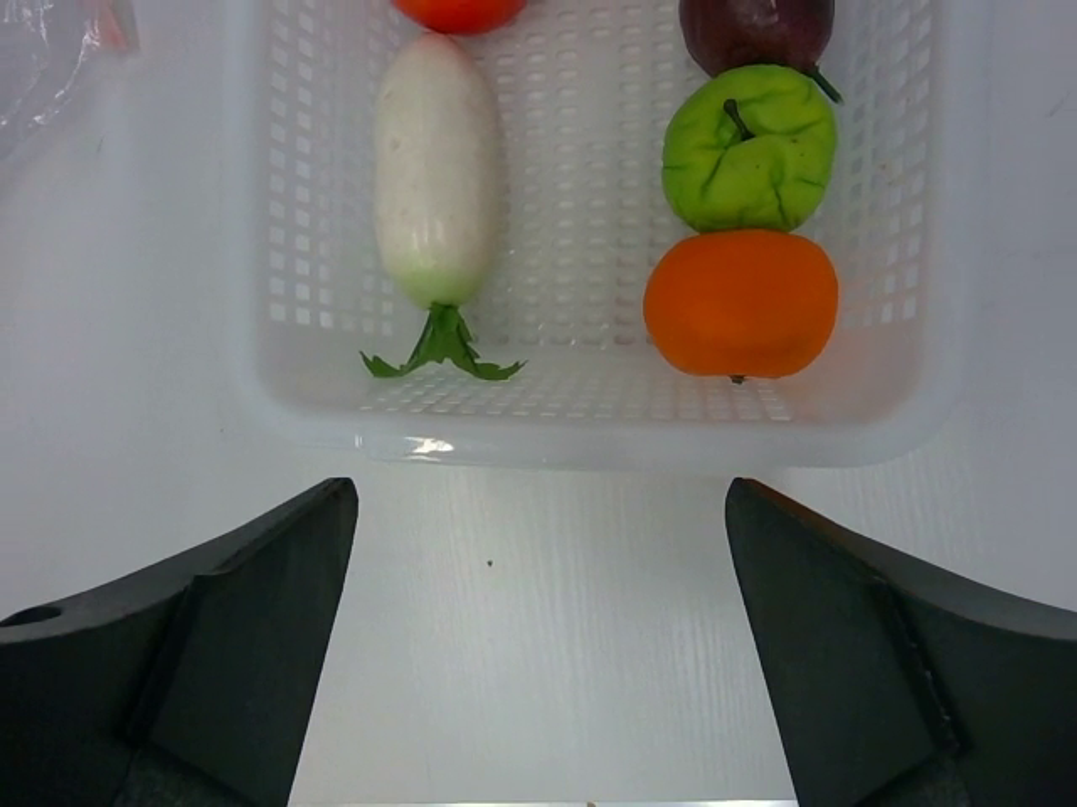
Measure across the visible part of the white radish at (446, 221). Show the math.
Actual span ≈ 14.4 cm
Opposite edges: (442, 360), (452, 41)
Span in the image = sqrt((452 - 442)^2 + (360 - 41)^2) = 319 px
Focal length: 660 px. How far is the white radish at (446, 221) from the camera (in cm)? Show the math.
Distance from the camera = focal length * actual span / span in the image = 660 * 14.4 / 319 = 29.8 cm
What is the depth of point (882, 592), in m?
0.083
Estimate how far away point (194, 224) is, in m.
0.371
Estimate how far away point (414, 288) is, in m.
0.298
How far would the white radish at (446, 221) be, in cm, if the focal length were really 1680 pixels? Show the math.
Distance from the camera = focal length * actual span / span in the image = 1680 * 14.4 / 319 = 75.8 cm
